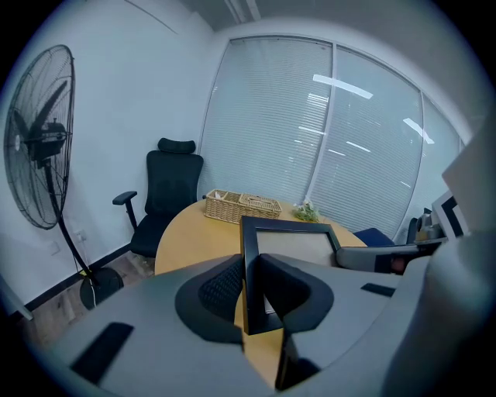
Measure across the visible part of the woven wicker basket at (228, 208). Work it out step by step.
Real span: about 28.5 cm
Opposite edges: (206, 203), (279, 214)
Span in pixels = sqrt((279 - 206)^2 + (214 - 203)^2) = 74 px
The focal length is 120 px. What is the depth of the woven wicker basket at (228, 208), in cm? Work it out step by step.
Distance from the camera = focal length * real span / span in pixels = 120 * 28.5 / 74 = 46.2 cm
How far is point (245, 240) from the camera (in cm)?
11.6
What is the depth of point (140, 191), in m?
0.82
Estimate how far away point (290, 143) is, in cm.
82.3
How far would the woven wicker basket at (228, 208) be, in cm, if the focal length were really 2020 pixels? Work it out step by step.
Distance from the camera = focal length * real span / span in pixels = 2020 * 28.5 / 74 = 778.0 cm
